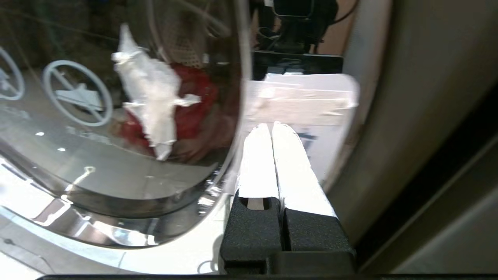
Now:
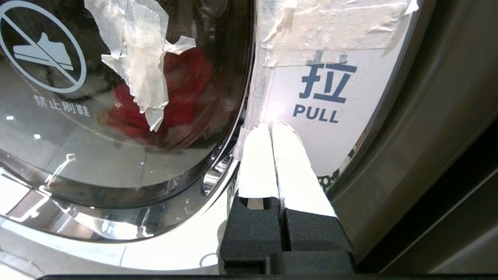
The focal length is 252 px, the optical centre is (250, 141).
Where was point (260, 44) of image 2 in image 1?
[243, 117]
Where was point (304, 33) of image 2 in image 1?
[276, 112]
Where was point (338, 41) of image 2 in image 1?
[302, 118]
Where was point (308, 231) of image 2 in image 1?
on the gripper
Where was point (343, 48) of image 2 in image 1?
[305, 123]
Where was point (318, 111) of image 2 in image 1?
hidden
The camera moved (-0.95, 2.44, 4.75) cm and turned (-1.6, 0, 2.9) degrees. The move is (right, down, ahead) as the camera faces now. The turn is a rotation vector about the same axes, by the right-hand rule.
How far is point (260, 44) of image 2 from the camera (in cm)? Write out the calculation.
Match in image 1: (243, 117)
Lens distortion: small
With the camera's turn undone = (243, 117) rotated by (1.6, 0, -2.9) degrees = (242, 110)
Shift in y = 110 - 44 = 66 px
Pixels from centre = 110 - 141 = -31 px
Depth = (focal length × move down - pixels from centre × move ahead) / shift = (252 × 2.44 - (-31) × 4.75) / 66 = (614.88 - (-147.25)) / 66 = 762.13 / 66 = 11.5 cm
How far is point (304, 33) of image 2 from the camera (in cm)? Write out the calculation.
Match in image 1: (276, 112)
Lens distortion: small
With the camera's turn undone = (276, 112) rotated by (1.6, 0, -2.9) degrees = (274, 104)
Shift in y = 104 - 33 = 71 px
Pixels from centre = 104 - 141 = -37 px
Depth = (focal length × move down - pixels from centre × move ahead) / shift = (252 × 2.44 - (-37) × 4.75) / 71 = (614.88 - (-175.75)) / 71 = 790.63 / 71 = 11.1 cm
